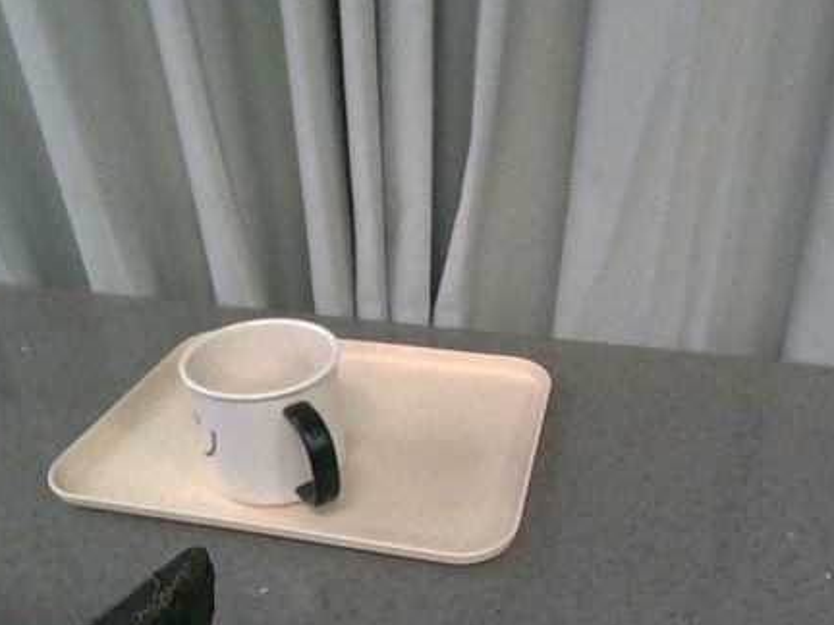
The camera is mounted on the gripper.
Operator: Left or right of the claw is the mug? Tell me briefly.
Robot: left
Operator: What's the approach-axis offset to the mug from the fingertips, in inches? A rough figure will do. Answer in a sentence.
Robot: The mug is 15 inches ahead.
